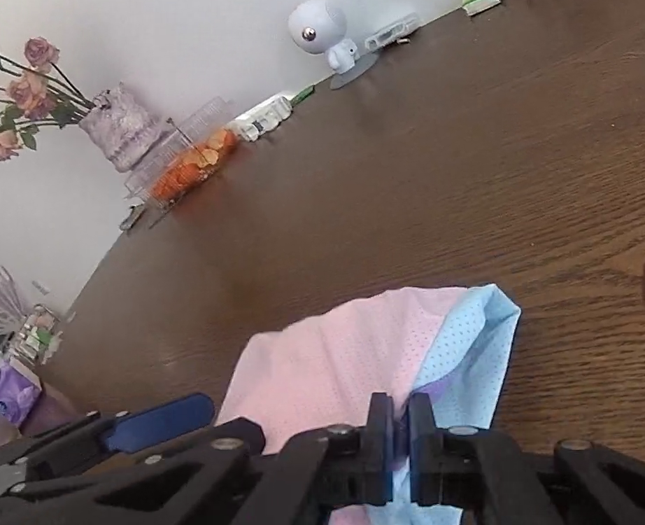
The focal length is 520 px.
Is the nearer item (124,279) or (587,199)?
(587,199)

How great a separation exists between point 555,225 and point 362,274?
5.05 inches

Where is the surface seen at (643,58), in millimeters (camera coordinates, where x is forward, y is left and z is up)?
(290, -216, 146)

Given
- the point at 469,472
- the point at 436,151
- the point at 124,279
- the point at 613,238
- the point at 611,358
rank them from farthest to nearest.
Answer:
the point at 124,279 > the point at 436,151 > the point at 613,238 > the point at 611,358 > the point at 469,472

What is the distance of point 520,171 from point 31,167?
150.4 cm

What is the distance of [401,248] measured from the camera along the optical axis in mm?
322

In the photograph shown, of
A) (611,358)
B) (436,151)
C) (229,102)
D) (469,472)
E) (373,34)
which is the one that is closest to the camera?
(469,472)

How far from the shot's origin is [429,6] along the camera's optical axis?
2.253 feet

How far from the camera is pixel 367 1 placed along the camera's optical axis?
28.19 inches

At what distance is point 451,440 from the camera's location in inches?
3.93

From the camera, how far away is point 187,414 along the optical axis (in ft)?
0.893

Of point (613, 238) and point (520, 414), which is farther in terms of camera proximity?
point (613, 238)

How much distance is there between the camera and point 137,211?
1.093 m

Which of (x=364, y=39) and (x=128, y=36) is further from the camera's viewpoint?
(x=128, y=36)

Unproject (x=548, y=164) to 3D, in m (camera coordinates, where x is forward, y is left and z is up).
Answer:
(0.281, -0.130, 0.059)

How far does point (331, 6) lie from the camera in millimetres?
672

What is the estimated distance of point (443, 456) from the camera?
0.320 feet

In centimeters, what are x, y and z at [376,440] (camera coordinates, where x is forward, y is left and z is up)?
(10.6, -1.1, -3.8)

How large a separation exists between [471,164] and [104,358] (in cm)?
47.8

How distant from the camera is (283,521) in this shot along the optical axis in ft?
0.207

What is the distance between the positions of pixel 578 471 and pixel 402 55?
0.652 meters

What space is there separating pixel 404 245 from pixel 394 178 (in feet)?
0.309

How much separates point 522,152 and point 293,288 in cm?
18.6
